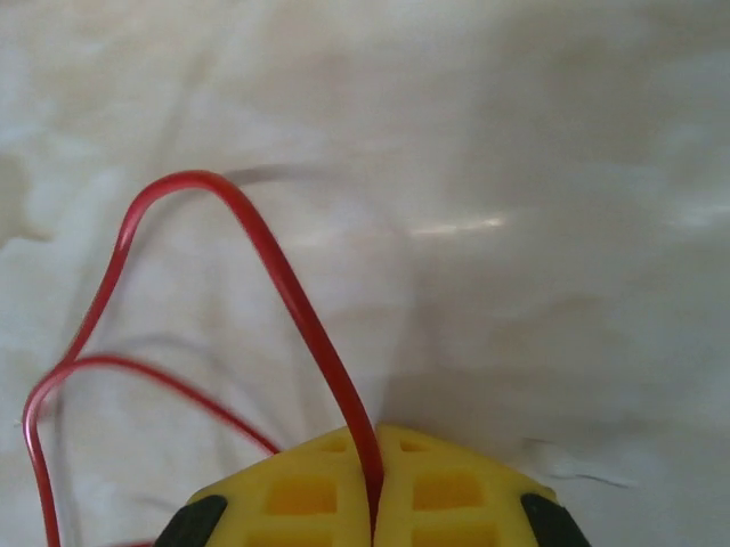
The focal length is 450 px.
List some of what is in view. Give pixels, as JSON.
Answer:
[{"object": "red cable", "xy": [294, 302]}]

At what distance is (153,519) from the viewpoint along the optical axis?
12.7cm

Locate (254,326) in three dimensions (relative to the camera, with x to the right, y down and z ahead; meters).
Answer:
(-0.025, 0.011, 0.101)

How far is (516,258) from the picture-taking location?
0.078 meters

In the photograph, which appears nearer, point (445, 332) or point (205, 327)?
point (445, 332)

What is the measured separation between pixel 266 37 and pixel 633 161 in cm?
7.0

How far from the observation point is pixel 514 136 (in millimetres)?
74

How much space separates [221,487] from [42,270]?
9.9 cm

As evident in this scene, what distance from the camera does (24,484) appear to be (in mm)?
150

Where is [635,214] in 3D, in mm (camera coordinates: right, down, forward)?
(42, -10, 70)

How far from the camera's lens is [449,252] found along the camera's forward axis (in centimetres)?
8.2

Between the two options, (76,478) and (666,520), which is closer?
(666,520)

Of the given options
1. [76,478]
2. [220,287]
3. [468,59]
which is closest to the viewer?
[468,59]

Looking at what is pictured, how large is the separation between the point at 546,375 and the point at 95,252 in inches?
4.44

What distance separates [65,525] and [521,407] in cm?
15.2

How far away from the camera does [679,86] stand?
0.065 meters

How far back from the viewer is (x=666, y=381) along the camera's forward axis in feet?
0.236

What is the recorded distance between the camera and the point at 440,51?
76 millimetres
